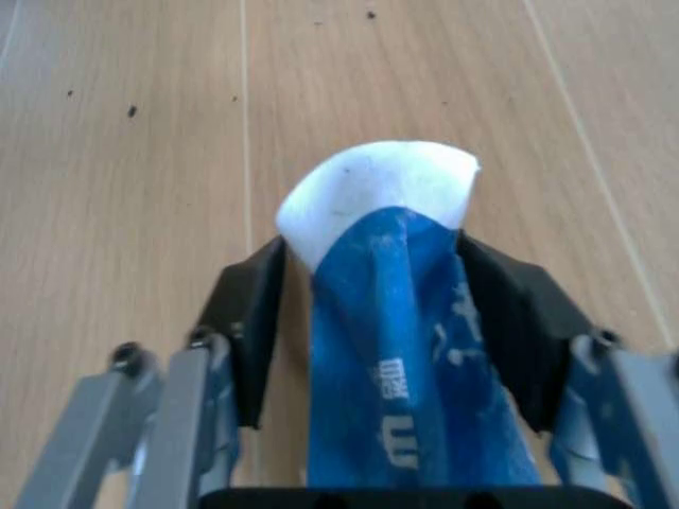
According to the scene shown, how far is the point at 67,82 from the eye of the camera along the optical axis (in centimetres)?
19.3

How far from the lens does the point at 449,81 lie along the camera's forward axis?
0.164 meters

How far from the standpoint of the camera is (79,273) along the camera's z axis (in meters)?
0.153

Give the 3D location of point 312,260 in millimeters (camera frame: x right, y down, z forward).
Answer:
(-9, 1, 124)

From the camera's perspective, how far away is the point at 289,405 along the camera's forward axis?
0.420 ft

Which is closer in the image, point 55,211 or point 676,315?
point 676,315

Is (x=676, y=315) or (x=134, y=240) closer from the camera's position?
(x=676, y=315)

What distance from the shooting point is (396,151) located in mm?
123

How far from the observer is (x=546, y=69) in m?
0.158

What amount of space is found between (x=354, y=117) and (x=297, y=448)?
4.40 inches

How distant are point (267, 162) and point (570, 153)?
13.1 centimetres

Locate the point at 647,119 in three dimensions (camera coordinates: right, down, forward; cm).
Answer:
(13.0, -4.3, 14.2)

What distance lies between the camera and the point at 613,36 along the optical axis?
15.8 cm

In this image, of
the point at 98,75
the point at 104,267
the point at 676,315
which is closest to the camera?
the point at 676,315

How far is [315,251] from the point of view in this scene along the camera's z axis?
12.4 cm

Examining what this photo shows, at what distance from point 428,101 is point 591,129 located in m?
0.069

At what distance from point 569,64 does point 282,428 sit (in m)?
0.173

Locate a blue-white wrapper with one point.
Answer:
(394, 264)
